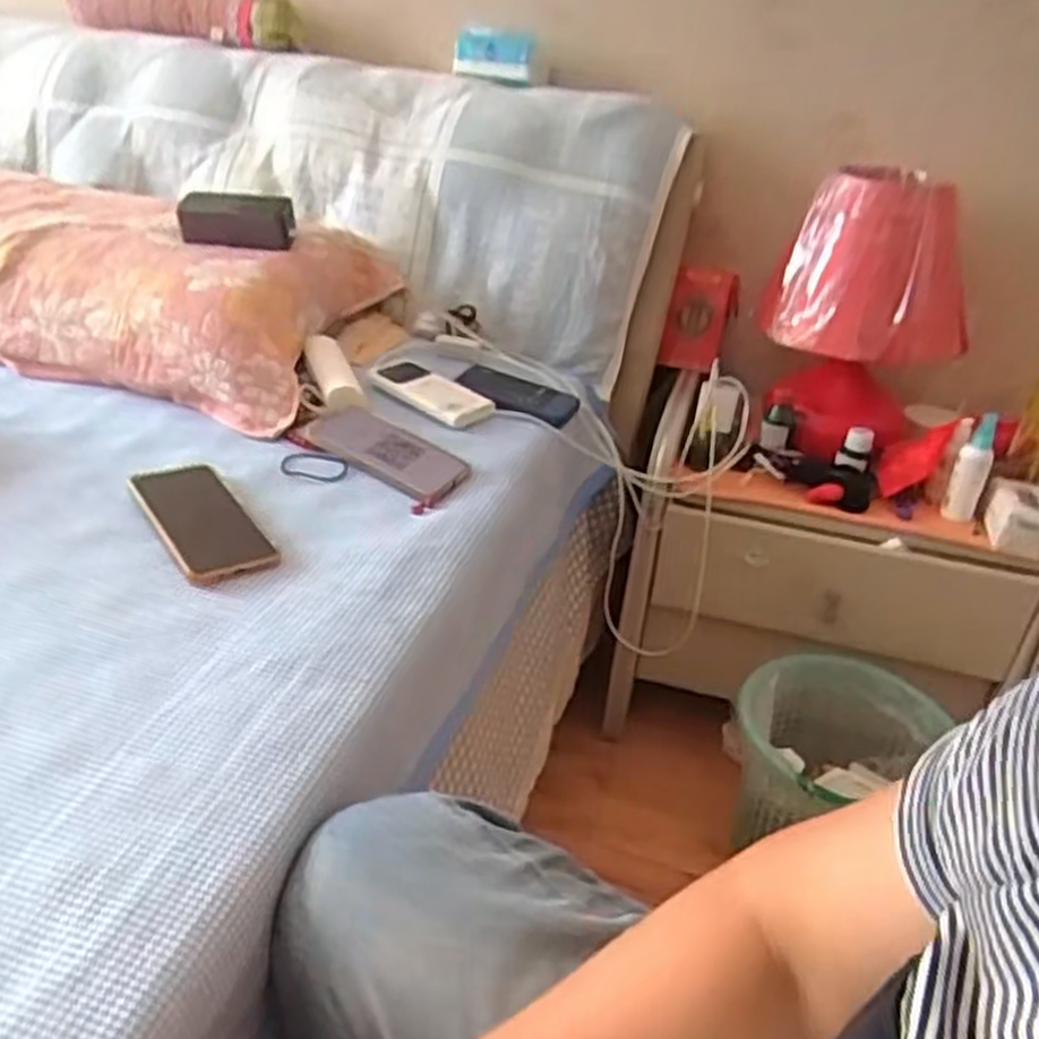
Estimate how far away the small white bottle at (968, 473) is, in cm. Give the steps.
Edge pixels: (990, 412), (954, 521)
True span parallel to the image plane ~ 13.7 cm
Apparent span = sqrt((990 - 954)**2 + (521 - 412)**2) = 115 px
Focal length ~ 900 px
Depth = focal length * true span / apparent span = 900 * 13.7 / 115 = 107.2 cm
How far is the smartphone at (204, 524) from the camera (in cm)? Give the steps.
Edge pixels: (129, 478), (279, 561)
True span parallel to the image plane ~ 14.9 cm
Apparent span = sqrt((279 - 129)**2 + (561 - 478)**2) = 171 px
Depth = focal length * true span / apparent span = 900 * 14.9 / 171 = 78.4 cm
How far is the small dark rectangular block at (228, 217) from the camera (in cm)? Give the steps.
Edge pixels: (176, 216), (295, 223)
True span parallel to the image plane ~ 14.4 cm
Apparent span = sqrt((295 - 176)**2 + (223 - 216)**2) = 119 px
Depth = focal length * true span / apparent span = 900 * 14.4 / 119 = 108.9 cm
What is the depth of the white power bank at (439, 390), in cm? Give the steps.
Edge pixels: (377, 367), (483, 420)
True span parallel to the image plane ~ 13.8 cm
Apparent span = sqrt((483 - 377)**2 + (420 - 367)**2) = 119 px
Depth = focal length * true span / apparent span = 900 * 13.8 / 119 = 104.4 cm
